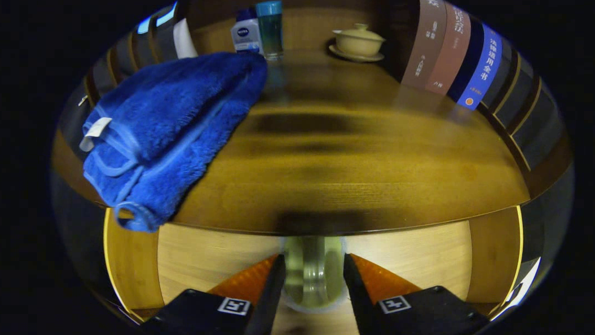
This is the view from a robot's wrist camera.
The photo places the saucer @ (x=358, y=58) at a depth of 20.8 centimetres.
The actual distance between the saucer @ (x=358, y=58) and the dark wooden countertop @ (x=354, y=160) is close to 21.1 centimetres.
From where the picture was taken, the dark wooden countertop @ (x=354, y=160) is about 11.5 centimetres away.
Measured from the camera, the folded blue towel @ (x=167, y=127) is 8.6 centimetres away.
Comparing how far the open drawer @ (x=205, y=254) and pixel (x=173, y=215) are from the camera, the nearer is pixel (x=173, y=215).
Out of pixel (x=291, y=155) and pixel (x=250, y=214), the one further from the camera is pixel (x=291, y=155).
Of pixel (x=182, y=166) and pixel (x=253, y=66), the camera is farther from pixel (x=253, y=66).
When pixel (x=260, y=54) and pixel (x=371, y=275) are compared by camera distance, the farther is pixel (x=260, y=54).
